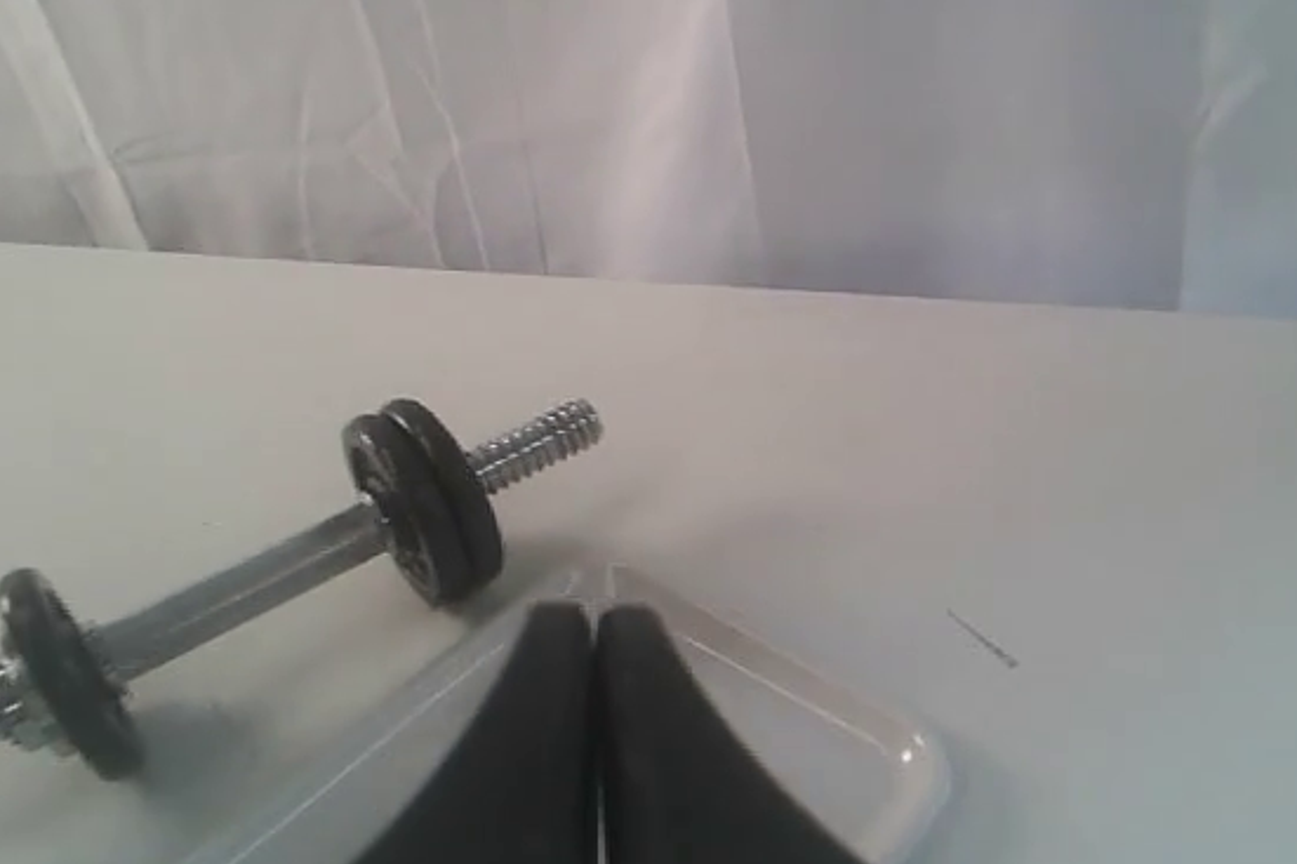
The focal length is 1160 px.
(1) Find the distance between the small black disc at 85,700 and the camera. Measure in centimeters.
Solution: about 40.9 centimeters
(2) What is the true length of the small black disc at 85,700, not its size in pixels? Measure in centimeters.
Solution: about 8.5 centimeters
